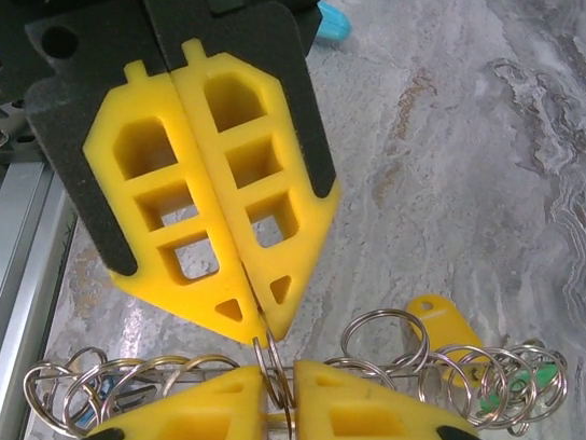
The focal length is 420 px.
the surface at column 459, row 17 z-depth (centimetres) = 33.1
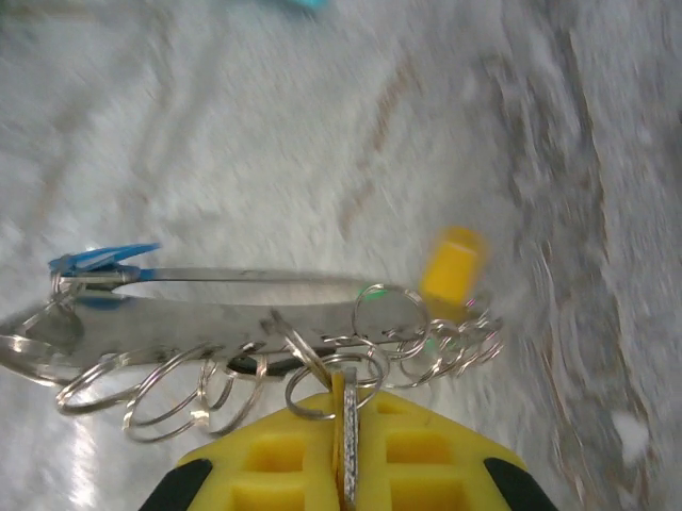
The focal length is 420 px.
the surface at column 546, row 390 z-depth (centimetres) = 19.4
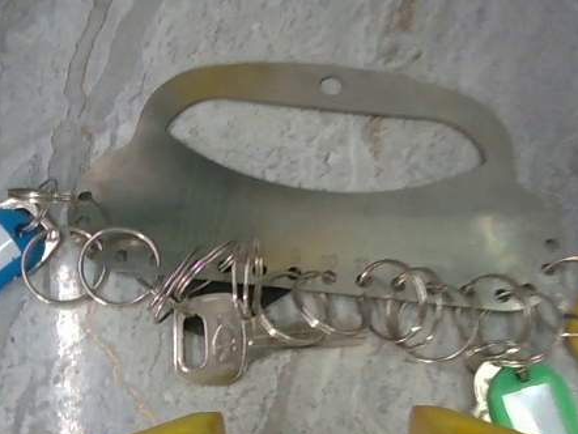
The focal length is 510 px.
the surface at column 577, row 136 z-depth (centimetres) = 17.0
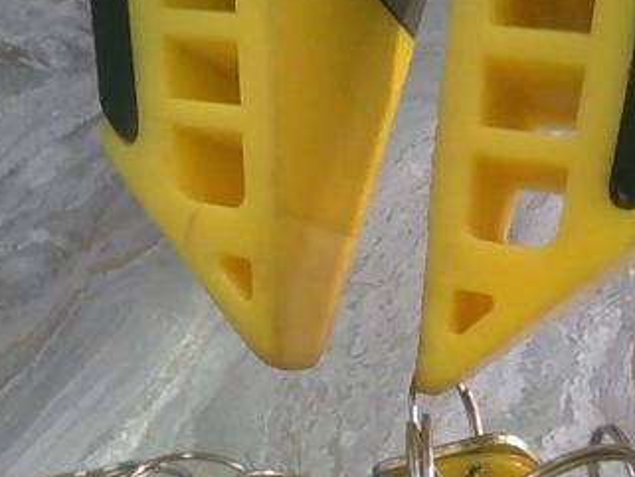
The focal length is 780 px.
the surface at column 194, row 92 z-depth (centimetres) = 10.2
